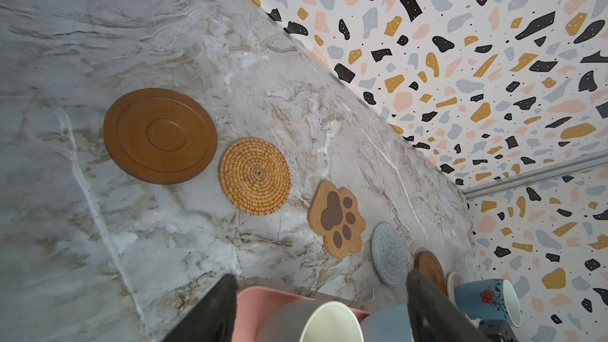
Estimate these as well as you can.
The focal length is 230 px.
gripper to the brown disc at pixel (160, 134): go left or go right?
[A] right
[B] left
B
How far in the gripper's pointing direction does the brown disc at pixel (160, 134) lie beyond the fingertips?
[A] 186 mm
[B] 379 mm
A
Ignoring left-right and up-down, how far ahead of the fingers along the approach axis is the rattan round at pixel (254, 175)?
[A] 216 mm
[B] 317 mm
A
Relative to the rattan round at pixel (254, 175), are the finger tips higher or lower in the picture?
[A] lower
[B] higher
A
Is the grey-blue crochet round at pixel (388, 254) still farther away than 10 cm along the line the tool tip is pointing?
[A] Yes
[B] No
A
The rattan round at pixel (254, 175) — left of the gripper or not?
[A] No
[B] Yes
B
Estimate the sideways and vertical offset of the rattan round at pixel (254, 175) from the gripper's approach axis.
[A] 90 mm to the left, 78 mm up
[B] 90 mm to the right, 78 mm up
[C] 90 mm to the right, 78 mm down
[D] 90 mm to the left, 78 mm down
D
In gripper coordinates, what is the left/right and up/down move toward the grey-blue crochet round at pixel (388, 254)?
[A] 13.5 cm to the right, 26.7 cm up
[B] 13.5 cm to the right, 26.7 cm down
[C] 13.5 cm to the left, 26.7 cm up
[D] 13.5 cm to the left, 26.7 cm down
B
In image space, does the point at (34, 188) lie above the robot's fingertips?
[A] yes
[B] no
A
